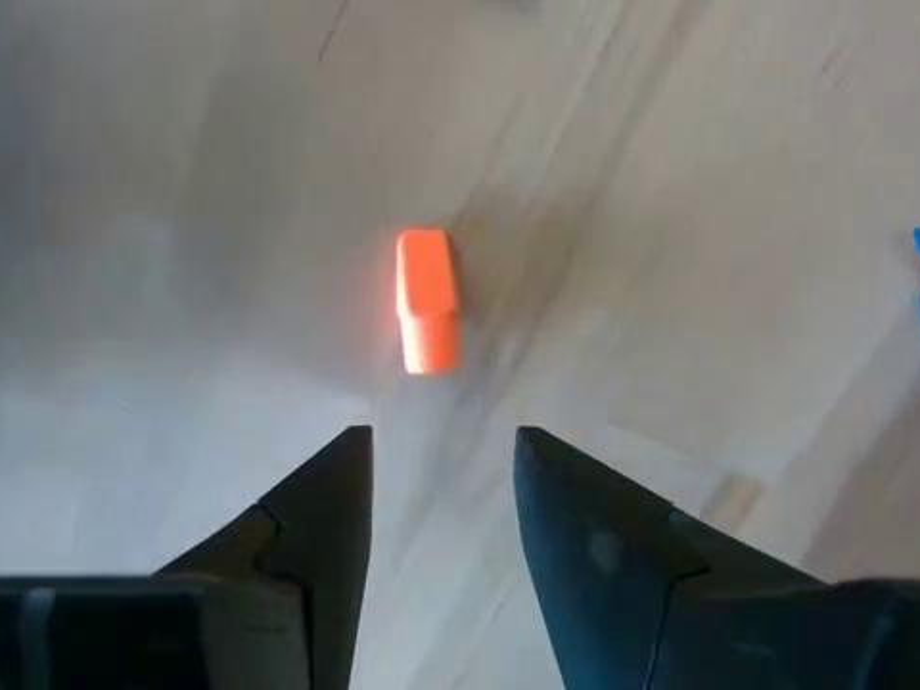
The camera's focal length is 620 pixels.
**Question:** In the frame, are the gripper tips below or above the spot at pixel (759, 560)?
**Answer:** above

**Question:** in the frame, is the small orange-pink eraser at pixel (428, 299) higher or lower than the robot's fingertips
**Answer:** higher

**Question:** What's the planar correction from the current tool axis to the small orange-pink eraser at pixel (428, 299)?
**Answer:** 0.5 cm to the left / 2.7 cm up

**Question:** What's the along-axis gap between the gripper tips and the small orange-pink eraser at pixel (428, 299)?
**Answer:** 0.5 cm

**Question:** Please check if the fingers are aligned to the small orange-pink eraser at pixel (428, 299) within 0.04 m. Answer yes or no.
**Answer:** yes

